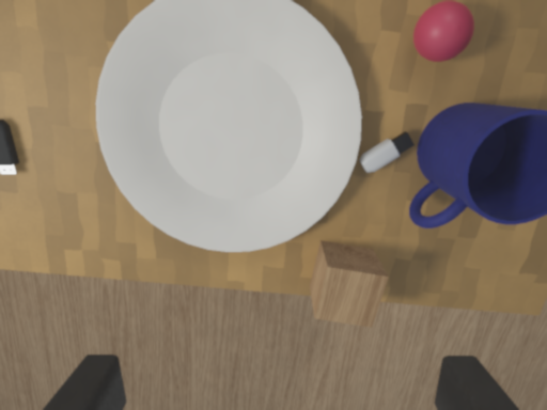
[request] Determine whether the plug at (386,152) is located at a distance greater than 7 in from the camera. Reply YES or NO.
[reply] YES
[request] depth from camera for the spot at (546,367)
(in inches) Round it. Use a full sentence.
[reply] Measured from the camera, the spot at (546,367) is 56 in away.
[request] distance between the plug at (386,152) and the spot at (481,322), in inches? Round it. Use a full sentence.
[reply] The spot at (481,322) lies at a distance from the plug at (386,152) of about 53 in.
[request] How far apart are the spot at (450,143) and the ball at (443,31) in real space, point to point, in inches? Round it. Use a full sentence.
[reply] The distance of the spot at (450,143) from the ball at (443,31) is about 3 in.
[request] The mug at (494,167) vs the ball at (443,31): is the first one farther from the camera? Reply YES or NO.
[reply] YES
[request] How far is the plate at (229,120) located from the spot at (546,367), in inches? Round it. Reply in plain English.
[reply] Straight-line distance, the plate at (229,120) to the spot at (546,367): 69 in.
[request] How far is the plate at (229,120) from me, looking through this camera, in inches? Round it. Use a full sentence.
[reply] The photo places the plate at (229,120) at a depth of 12 in.
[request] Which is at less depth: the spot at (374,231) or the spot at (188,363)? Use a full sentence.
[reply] Of the spot at (374,231) and the spot at (188,363), the camera is closer to the spot at (374,231).
